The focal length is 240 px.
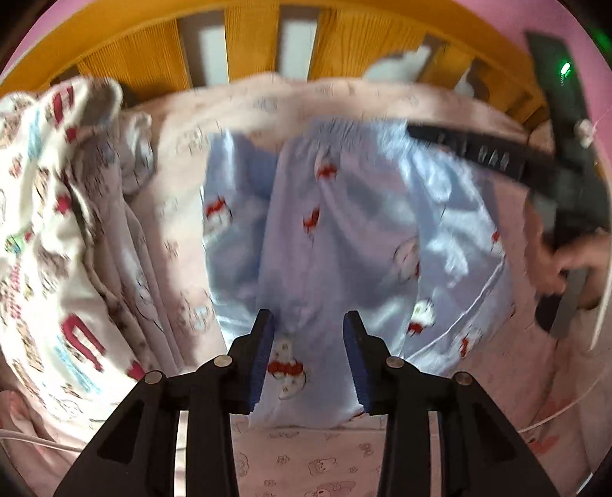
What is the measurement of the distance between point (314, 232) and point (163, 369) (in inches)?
5.15

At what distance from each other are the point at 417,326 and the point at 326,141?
0.474 ft

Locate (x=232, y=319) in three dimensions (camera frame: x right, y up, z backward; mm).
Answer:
(-40, -39, -122)

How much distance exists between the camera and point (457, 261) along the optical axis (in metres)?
0.156

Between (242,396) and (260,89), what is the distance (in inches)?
9.07

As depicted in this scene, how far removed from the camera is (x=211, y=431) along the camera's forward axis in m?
0.044

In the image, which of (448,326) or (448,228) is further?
(448,228)

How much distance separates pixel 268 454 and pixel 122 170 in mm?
241

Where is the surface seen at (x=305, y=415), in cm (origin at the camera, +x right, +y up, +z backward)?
(0.0, -11.7, -13.7)

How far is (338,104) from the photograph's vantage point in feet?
0.646

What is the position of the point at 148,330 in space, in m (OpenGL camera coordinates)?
(-0.098, -0.050, -0.118)

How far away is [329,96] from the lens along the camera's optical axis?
19.6 cm

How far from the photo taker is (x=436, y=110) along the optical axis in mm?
210

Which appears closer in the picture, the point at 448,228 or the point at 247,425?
the point at 247,425

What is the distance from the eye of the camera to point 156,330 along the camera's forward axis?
0.408 feet

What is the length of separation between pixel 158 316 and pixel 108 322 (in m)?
0.041

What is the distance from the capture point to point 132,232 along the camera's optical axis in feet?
0.446

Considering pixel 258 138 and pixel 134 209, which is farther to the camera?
pixel 258 138

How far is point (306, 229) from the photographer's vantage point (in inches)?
5.25

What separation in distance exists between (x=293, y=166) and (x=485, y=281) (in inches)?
6.58

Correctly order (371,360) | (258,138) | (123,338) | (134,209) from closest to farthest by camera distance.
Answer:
(371,360)
(123,338)
(134,209)
(258,138)

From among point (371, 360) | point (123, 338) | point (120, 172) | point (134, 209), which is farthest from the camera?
point (134, 209)

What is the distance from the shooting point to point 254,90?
18.2 centimetres
